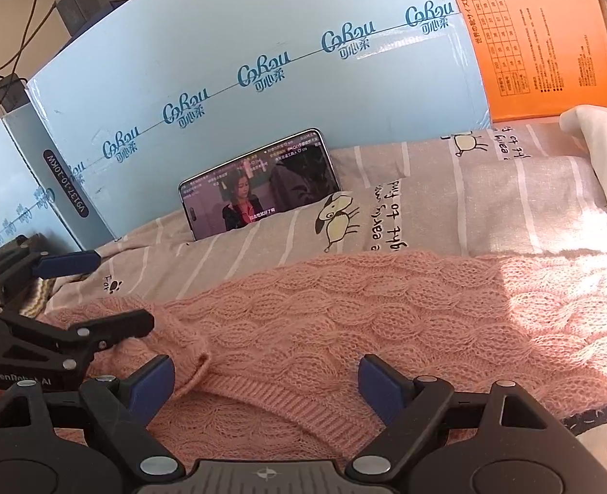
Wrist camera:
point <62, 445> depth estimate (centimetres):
4.9
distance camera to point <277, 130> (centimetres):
35.2
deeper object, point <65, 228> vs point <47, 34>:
point <47, 34>
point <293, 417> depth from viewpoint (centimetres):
14.2
